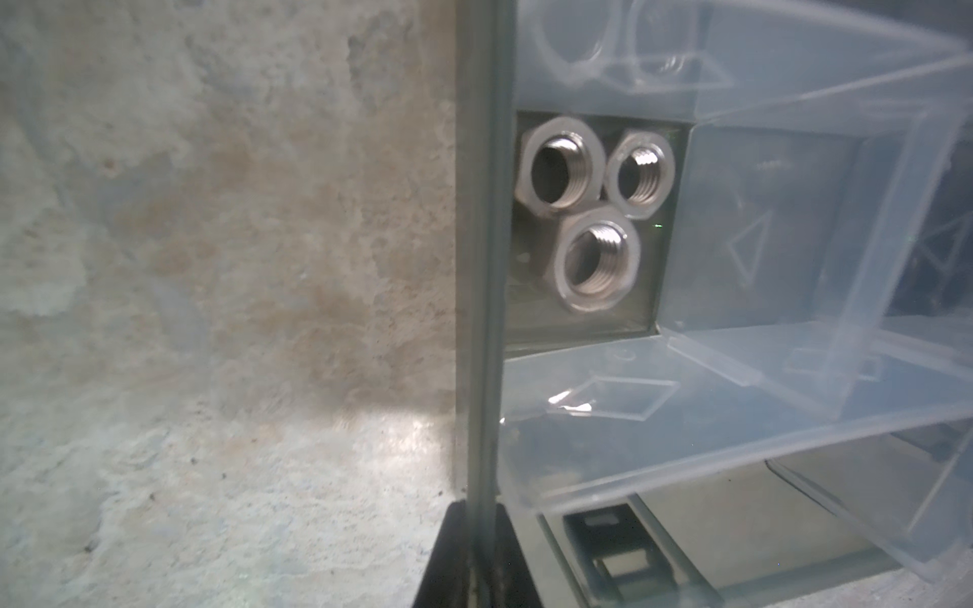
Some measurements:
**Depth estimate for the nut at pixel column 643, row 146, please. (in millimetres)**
100

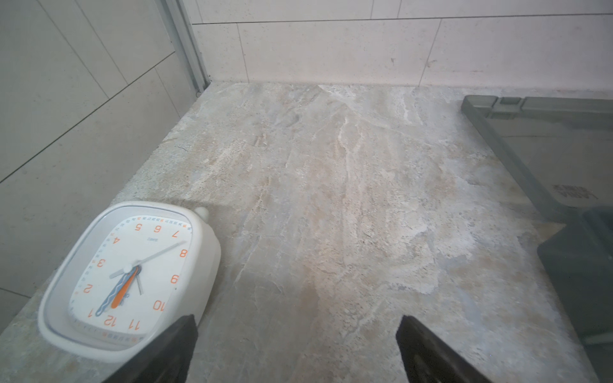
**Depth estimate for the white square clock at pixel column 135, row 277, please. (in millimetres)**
141

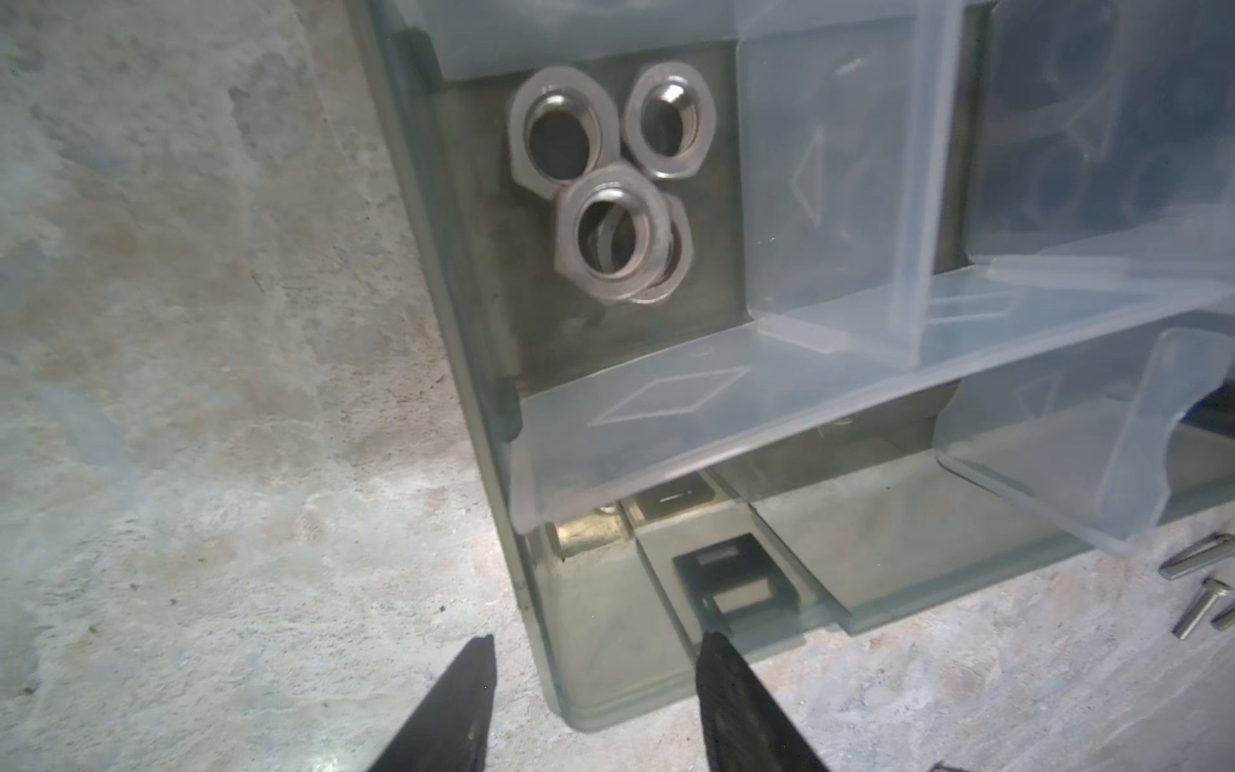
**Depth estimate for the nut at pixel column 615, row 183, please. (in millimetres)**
96

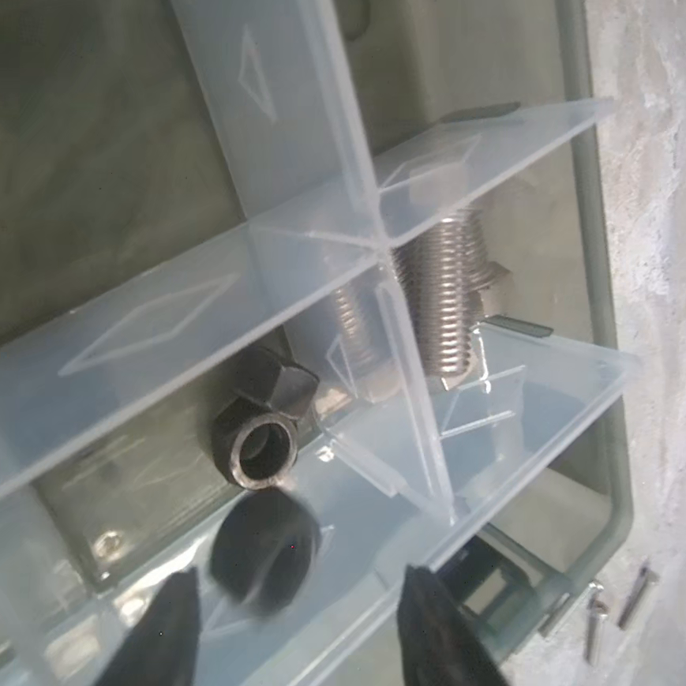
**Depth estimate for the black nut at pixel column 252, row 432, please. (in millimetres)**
145

